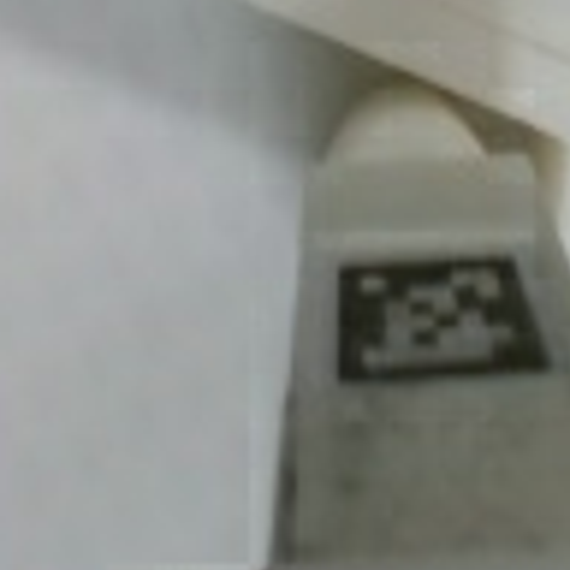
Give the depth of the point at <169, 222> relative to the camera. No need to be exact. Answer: 0.16 m
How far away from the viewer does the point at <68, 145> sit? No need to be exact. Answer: 0.16 m
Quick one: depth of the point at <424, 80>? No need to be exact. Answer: 0.13 m
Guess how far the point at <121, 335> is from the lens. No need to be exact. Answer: 0.17 m
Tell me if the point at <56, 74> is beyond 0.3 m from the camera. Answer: no
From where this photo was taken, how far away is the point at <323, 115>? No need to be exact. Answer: 0.16 m
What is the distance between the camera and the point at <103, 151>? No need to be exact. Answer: 0.16 m
